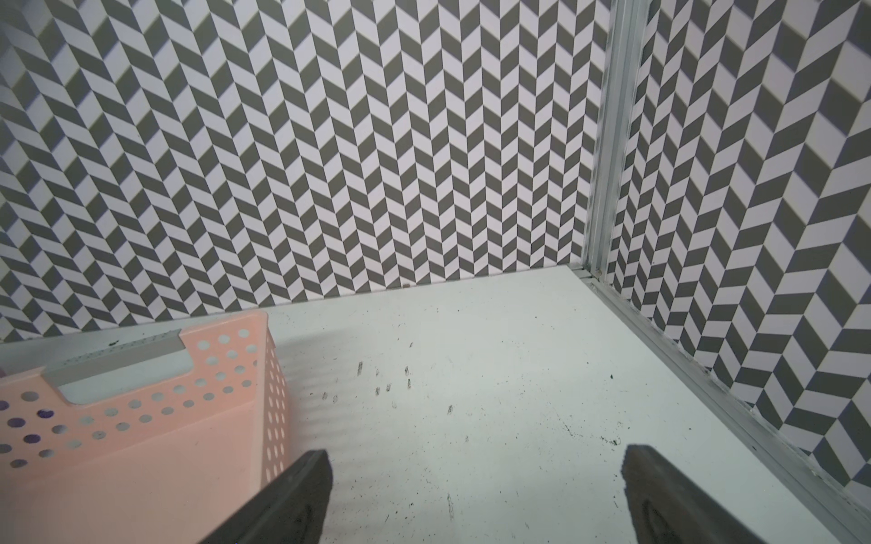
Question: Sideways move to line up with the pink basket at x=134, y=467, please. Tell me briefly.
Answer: Best guess: 10.0 inches left.

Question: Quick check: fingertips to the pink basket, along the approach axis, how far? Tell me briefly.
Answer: 3.6 inches ahead.

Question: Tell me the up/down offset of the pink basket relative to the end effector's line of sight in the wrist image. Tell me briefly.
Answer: Move 5.7 inches down.

